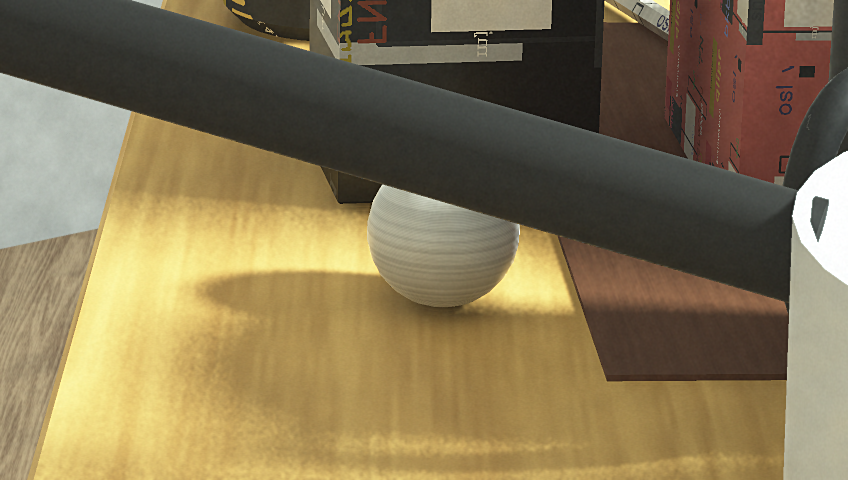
### Find the depth of the ball near (x=438, y=248). Report lengths in centimeters.
approximately 79.7 centimeters

### Check which of the spot at pixel (x=165, y=27) and the spot at pixel (x=242, y=155) is farther from the camera.
the spot at pixel (x=242, y=155)

### Any idea how far the spot at pixel (x=104, y=111) is from the ball near (x=438, y=248) in centimeters?
approximately 288.8 centimeters

### Depth reading at the spot at pixel (x=669, y=276) in centimeters?
approximately 84.1 centimeters

### For this image, determine the depth of the spot at pixel (x=104, y=111). Report lengths in centimeters.
approximately 365.7 centimeters

### From this vantage point, how far off is the spot at pixel (x=312, y=176) in centimeters?
approximately 92.2 centimeters

### Tell me how far it is between the spot at pixel (x=165, y=27) and the spot at pixel (x=360, y=61). Report lengths in centimeters.
approximately 25.1 centimeters

